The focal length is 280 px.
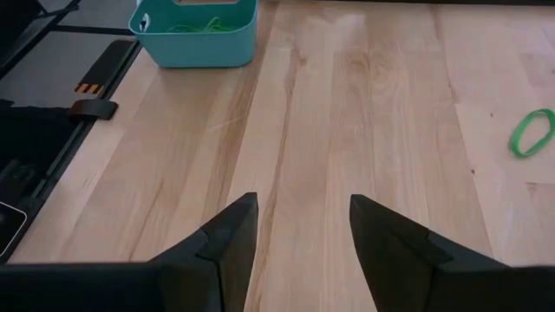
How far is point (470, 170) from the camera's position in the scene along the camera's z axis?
10.79 inches

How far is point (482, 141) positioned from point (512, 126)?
44 mm

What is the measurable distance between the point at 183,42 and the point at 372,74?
235mm

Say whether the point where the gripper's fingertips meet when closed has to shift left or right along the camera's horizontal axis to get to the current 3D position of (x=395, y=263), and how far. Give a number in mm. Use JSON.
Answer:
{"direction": "right", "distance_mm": 21}

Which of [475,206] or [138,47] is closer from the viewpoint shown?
[475,206]

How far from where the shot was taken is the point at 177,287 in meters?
0.039

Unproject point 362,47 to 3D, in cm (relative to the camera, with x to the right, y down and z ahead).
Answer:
(11.6, -15.2, 38.4)

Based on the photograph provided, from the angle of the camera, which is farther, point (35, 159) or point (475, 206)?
point (35, 159)

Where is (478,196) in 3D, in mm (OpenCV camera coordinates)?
(187, 37, 259)

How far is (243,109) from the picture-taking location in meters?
0.332

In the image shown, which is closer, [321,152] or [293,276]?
[293,276]

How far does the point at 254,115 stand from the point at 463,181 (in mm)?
226

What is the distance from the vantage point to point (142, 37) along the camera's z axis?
325 mm

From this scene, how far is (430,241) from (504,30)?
1.541 feet

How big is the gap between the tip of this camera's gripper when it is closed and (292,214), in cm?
15.4

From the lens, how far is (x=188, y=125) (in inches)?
12.74

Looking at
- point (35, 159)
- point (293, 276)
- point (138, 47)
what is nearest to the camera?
point (293, 276)

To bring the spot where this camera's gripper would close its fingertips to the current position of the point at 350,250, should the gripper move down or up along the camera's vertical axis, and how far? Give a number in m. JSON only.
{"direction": "down", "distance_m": 0.061}

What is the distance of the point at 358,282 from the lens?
0.225 metres

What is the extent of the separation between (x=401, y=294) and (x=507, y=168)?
28.2 centimetres

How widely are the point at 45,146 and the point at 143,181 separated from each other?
0.451 ft

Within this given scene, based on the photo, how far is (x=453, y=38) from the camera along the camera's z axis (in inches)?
15.19

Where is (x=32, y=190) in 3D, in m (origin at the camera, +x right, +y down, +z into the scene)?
(-0.244, 0.033, 0.274)

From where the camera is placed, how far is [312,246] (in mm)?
243

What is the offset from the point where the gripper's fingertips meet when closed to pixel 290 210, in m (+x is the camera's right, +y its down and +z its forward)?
(0.001, 0.031, 0.152)

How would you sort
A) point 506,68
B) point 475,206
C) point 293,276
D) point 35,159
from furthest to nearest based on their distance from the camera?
point 506,68 → point 35,159 → point 475,206 → point 293,276

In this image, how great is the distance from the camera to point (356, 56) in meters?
0.375
